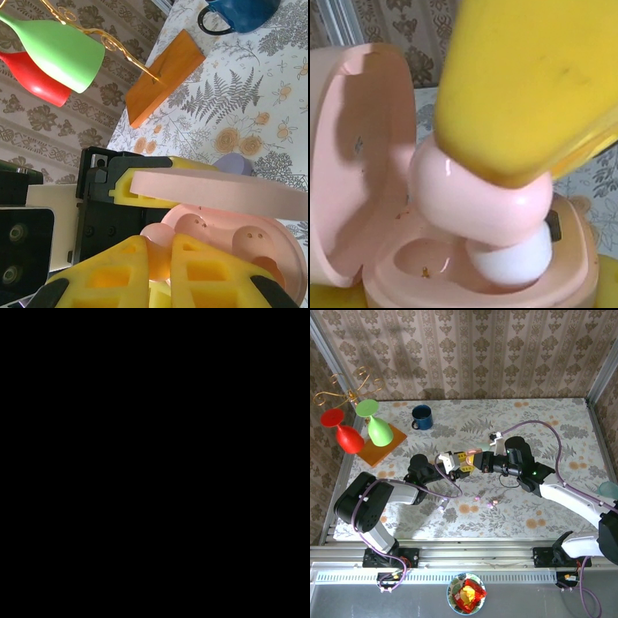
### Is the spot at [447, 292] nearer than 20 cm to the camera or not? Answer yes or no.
yes

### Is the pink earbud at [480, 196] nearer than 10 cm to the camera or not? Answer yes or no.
yes

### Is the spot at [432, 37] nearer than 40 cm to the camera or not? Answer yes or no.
no

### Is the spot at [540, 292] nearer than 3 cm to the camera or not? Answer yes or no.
no

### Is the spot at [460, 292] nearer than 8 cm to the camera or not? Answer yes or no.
yes

